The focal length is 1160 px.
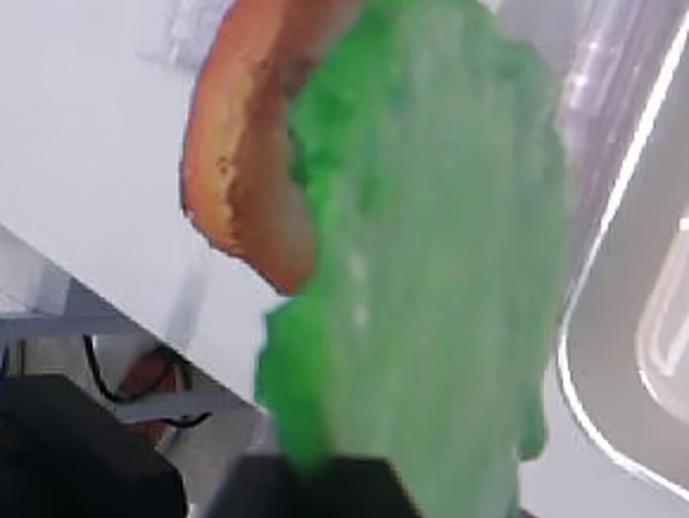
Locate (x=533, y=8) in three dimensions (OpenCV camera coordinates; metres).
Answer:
(0.052, -0.069, 0.327)

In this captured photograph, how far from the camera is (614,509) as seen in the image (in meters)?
0.309

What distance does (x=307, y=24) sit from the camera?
261mm

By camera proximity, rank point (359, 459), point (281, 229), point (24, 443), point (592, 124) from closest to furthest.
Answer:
point (359, 459)
point (281, 229)
point (592, 124)
point (24, 443)

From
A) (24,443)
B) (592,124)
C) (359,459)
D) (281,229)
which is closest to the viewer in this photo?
(359,459)

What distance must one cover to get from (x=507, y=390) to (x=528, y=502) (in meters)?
0.165

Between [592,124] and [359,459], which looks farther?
[592,124]

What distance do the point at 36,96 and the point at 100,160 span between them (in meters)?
0.046

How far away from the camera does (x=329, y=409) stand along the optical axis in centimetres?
11.7

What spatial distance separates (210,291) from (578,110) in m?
0.148

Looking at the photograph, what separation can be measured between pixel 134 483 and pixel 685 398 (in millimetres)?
199

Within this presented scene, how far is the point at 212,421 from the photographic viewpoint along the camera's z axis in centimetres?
150.2

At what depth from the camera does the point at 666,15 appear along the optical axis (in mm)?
283

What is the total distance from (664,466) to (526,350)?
12.2 cm

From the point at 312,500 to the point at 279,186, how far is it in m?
0.162

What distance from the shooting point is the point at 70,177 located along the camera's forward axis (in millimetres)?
444

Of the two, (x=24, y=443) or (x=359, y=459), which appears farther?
(x=24, y=443)

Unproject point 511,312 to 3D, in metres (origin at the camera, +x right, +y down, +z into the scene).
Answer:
(0.024, 0.008, 0.169)

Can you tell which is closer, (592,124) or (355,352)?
(355,352)

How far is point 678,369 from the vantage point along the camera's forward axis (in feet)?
0.975

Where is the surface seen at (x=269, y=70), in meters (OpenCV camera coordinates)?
(-0.017, -0.042, 0.256)

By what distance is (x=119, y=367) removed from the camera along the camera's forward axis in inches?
58.48

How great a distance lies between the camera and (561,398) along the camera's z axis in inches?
12.41
